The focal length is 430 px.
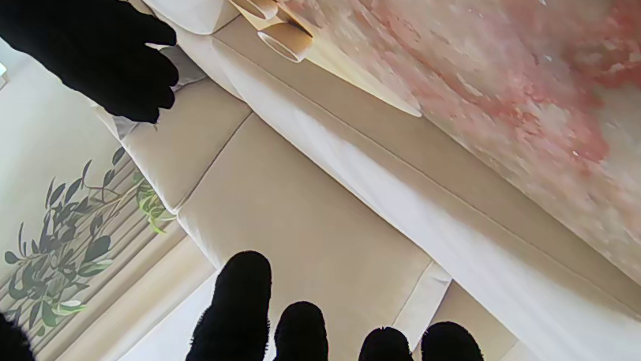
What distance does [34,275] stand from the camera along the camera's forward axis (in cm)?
71.2

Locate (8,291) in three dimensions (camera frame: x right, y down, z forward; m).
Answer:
(-0.568, 0.199, 0.716)

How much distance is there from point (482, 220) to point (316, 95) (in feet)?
1.032

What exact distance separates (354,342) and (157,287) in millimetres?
312

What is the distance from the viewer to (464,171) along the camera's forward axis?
1.882 ft

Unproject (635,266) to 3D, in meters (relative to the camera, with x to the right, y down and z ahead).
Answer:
(0.300, 0.084, 0.437)

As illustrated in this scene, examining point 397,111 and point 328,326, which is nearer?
point 328,326

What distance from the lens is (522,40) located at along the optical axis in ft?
1.062

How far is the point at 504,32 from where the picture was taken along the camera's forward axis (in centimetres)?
33.3

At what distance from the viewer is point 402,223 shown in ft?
1.842

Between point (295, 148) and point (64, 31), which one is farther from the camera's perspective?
point (295, 148)

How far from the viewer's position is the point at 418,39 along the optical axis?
45.4 centimetres

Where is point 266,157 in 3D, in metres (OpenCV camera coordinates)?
(-0.086, -0.035, 0.675)

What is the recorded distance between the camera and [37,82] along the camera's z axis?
967 millimetres

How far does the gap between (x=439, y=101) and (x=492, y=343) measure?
0.279 meters

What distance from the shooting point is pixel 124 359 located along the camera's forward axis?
59.0cm

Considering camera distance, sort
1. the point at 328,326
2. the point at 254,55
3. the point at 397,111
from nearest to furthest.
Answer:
the point at 328,326
the point at 397,111
the point at 254,55

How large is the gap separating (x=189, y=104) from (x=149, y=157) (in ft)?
0.393

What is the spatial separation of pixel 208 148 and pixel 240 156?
6.8 centimetres

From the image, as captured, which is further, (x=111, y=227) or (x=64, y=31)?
(x=111, y=227)

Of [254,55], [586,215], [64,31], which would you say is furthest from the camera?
[254,55]

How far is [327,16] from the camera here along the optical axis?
2.054 ft

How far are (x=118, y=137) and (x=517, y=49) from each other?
2.279 feet
